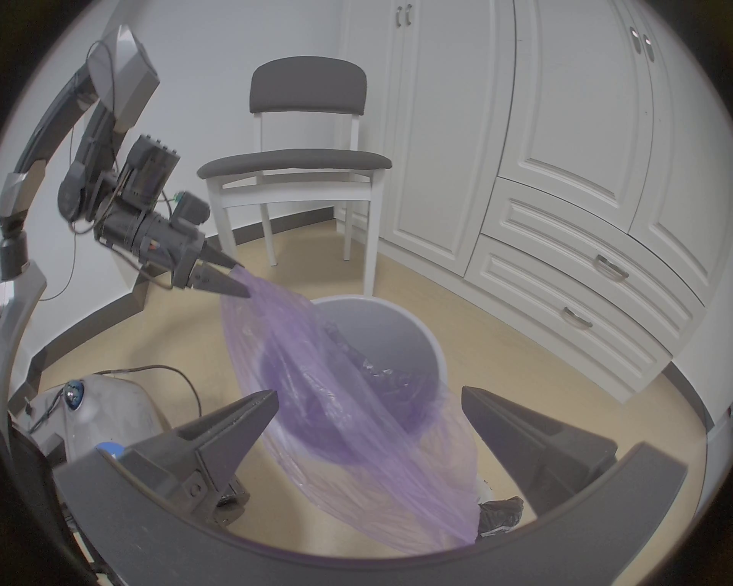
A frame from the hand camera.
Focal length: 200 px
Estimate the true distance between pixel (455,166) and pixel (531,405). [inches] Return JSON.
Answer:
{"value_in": 28.6}
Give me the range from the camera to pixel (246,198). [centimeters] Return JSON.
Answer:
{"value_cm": 32.5}
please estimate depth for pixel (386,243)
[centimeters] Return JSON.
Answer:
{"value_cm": 90.9}
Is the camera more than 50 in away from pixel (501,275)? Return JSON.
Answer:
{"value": false}
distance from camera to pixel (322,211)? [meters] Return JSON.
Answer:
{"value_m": 1.257}
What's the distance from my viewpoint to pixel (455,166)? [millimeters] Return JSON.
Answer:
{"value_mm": 532}
